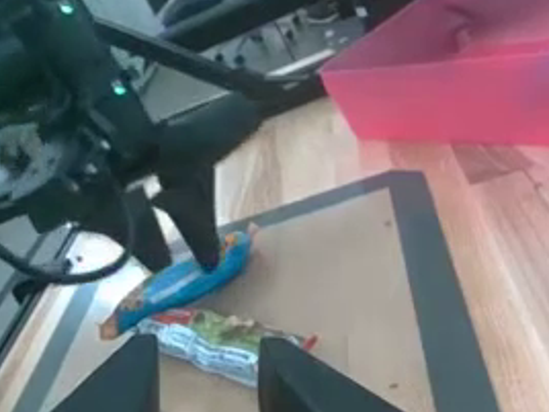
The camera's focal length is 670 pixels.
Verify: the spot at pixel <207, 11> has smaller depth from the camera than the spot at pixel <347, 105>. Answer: No
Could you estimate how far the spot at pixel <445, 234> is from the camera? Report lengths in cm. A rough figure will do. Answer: 43 centimeters
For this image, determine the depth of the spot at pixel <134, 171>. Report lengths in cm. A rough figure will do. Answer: 42 centimeters
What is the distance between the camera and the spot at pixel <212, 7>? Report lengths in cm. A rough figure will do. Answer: 126 centimeters
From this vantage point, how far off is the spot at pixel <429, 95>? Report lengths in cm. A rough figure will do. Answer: 52 centimeters
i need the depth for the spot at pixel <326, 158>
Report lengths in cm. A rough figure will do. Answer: 61 centimeters
